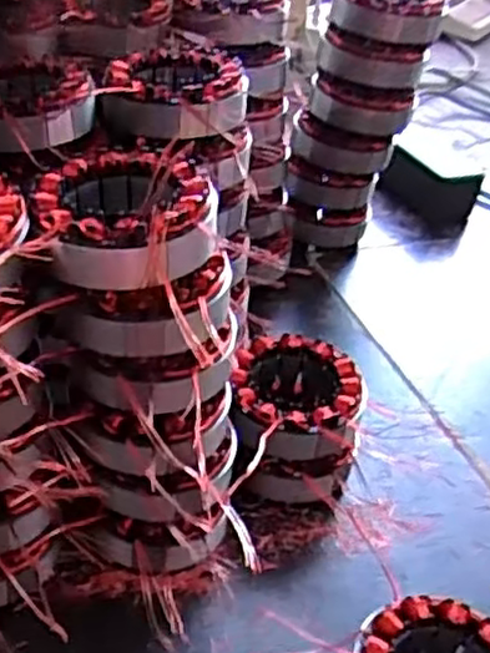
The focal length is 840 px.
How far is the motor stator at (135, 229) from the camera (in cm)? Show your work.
Opposite edges: (30, 212), (217, 212)
Physical span ≈ 8.8 cm
Span in the image = 217 − 30 = 187 px
Distance = focal length × physical span ÷ span in the image = 840 × 8.8 ÷ 187 = 39.5 cm
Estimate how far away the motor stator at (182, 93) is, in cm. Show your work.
Opposite edges: (99, 96), (247, 96)
Physical span ≈ 9.3 cm
Span in the image = 247 − 99 = 148 px
Distance = focal length × physical span ÷ span in the image = 840 × 9.3 ÷ 148 = 52.8 cm
